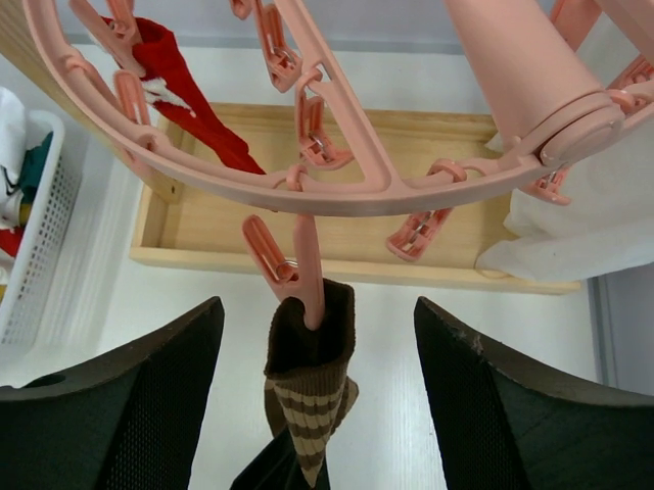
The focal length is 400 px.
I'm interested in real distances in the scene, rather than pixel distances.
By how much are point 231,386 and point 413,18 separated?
596 mm

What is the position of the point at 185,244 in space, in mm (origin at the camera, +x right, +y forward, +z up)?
(-200, 566, 6)

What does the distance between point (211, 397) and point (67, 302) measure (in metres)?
0.246

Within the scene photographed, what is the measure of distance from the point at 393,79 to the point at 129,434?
65.0cm

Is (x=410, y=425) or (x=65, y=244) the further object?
(x=65, y=244)

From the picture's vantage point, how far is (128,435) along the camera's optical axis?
76 mm

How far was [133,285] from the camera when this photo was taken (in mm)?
557

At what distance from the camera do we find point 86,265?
1.864 feet

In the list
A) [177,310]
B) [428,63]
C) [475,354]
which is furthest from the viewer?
[428,63]

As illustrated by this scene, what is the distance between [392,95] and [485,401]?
607mm

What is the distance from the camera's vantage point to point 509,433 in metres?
0.075

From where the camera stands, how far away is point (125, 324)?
1.780ft

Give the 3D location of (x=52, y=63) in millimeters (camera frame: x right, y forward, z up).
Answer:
(-115, 166, 78)

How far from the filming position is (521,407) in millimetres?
70

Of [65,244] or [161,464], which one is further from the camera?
[65,244]

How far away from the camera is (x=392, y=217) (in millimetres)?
565

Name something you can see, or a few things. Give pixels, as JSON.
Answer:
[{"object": "hanger", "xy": [347, 186]}]

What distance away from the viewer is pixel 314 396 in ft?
0.584
